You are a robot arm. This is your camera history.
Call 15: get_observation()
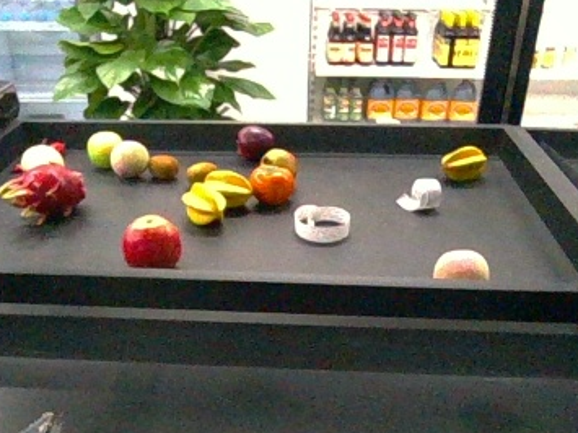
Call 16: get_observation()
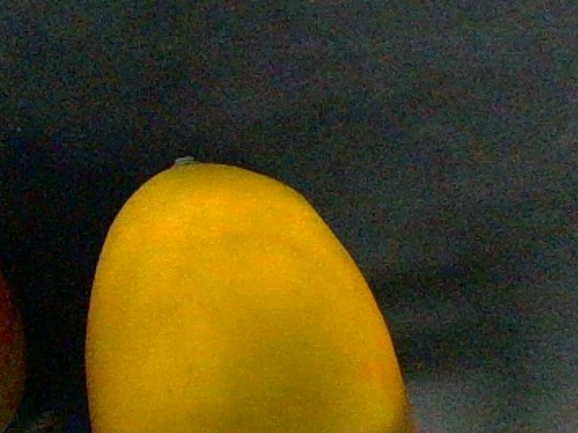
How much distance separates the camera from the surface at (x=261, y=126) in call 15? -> It's roughly 151.0 centimetres from the lens.
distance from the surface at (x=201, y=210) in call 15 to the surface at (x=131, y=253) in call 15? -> It's about 17.4 centimetres.
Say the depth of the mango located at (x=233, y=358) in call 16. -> 9.3 centimetres from the camera.
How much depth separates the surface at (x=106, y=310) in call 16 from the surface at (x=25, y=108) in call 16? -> by 4.9 centimetres
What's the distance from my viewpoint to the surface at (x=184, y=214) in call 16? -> About 11.0 centimetres.
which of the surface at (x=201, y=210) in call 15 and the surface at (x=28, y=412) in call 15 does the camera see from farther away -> The surface at (x=201, y=210) in call 15 is further away.
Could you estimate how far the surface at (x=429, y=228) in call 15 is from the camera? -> It's roughly 116.4 centimetres from the lens.
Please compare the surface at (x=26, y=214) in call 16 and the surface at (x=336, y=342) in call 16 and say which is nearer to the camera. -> The surface at (x=336, y=342) in call 16 is closest.
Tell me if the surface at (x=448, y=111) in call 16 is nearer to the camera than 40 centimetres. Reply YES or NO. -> YES
